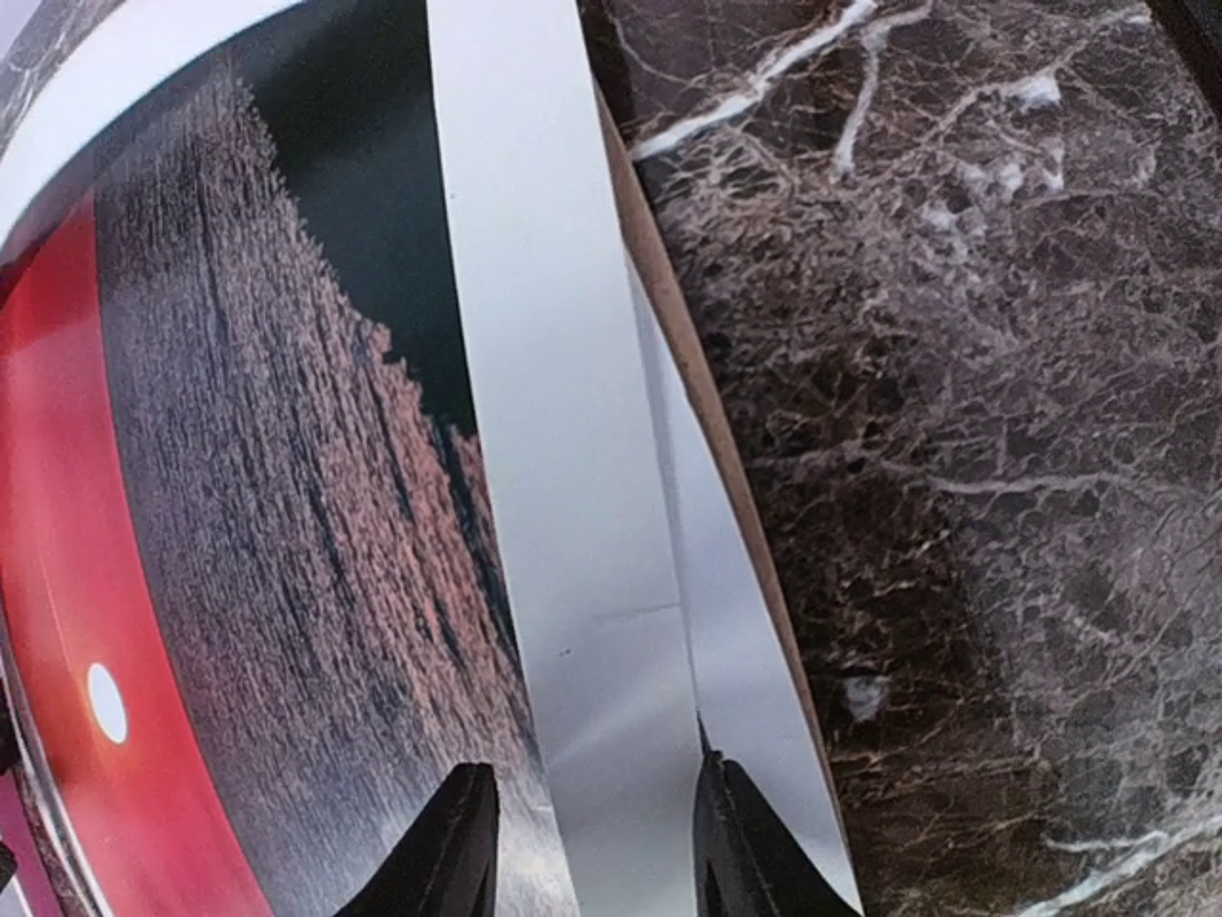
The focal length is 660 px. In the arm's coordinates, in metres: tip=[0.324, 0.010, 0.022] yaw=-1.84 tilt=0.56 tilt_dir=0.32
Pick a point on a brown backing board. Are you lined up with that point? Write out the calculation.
Brown backing board: pixel (692, 392)
Where the gripper would land: (610, 773)
Error right in the picture ≈ 0.013 m
Error up in the picture ≈ 0.062 m
Picture right, in the arm's axes = (cos(yaw), sin(yaw)) = (cos(-1.84), sin(-1.84)) = (-0.266, -0.964)
Picture up, in the arm's axes = (-sin(yaw), cos(yaw)) = (0.964, -0.266)
Move = error right × picture right + error up × picture up = 0.013 × (-0.266, -0.964) + 0.062 × (0.964, -0.266) = (0.056, -0.029) m
Goal = tip + move = (0.324, 0.010) + (0.056, -0.029) = (0.380, -0.019) m
Distance to move = √(0.056² + (-0.029)²) = 0.063 m
Lined up (within 0.02 m)? 0.063 ≥ 0.02, so no
